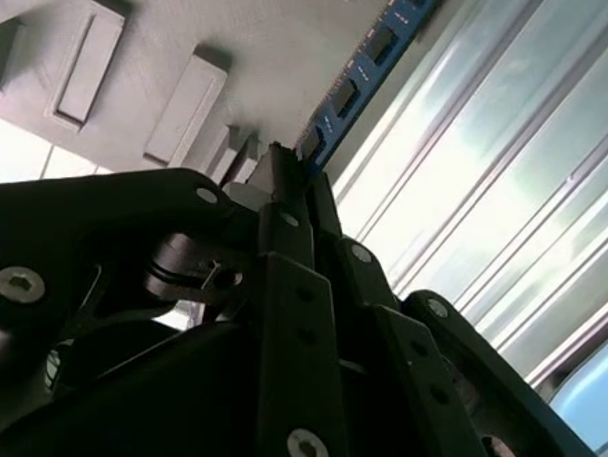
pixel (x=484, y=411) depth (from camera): 4 in
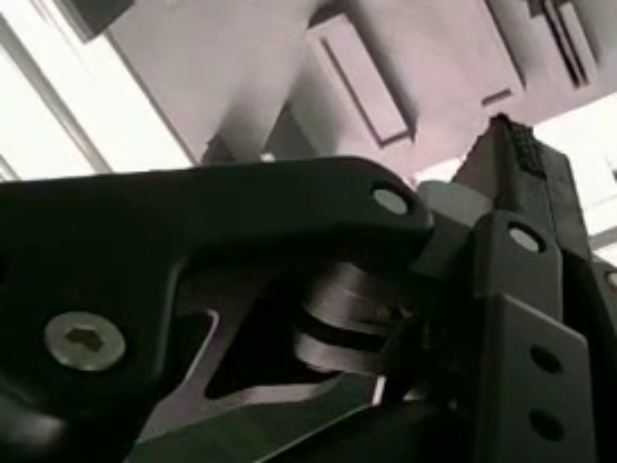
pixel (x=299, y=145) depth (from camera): 14 in
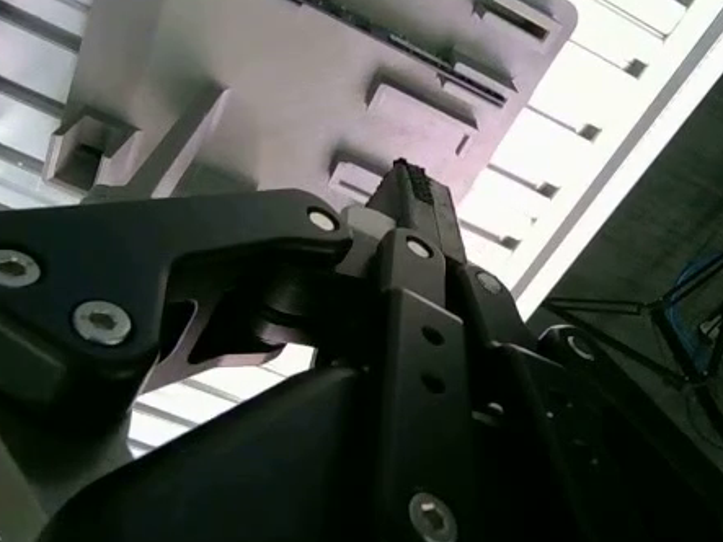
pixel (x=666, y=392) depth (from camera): 59 in
